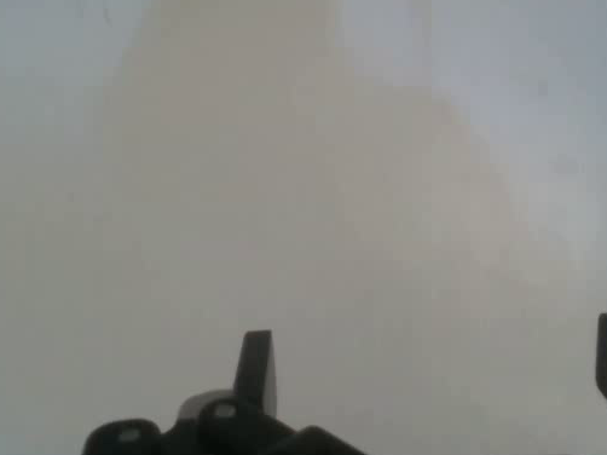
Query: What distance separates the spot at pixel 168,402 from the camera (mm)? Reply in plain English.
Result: Close to 369 millimetres.
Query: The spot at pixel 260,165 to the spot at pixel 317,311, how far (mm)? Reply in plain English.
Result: Looks like 83 millimetres.
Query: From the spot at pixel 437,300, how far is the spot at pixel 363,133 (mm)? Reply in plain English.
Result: Looks like 97 millimetres.
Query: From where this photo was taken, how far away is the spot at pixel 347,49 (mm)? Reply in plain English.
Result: 394 millimetres.
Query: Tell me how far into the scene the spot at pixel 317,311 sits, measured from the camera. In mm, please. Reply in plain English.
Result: About 380 millimetres from the camera.
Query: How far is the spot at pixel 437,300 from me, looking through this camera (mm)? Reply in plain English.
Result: The depth is 385 millimetres.
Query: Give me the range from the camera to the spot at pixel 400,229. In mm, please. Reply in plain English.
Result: Somewhere near 388 millimetres.
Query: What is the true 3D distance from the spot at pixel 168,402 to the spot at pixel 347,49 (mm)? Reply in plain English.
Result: About 207 millimetres.
